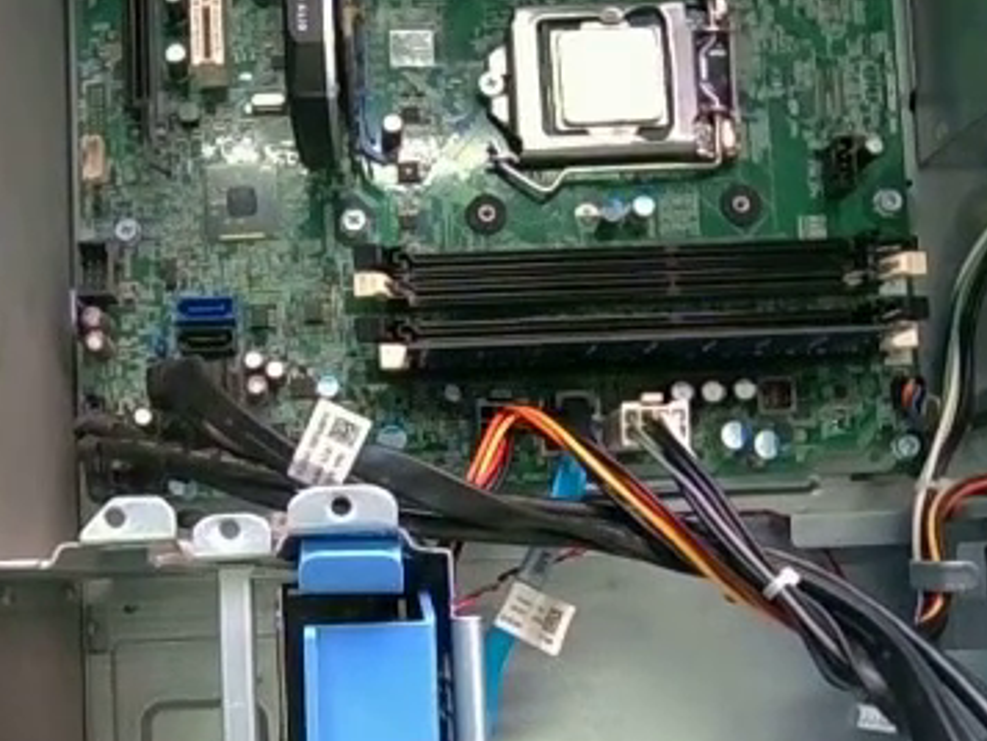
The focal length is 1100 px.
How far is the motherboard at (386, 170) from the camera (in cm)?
32.4
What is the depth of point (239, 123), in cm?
32.0
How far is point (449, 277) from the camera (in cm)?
30.9
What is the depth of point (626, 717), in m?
0.33
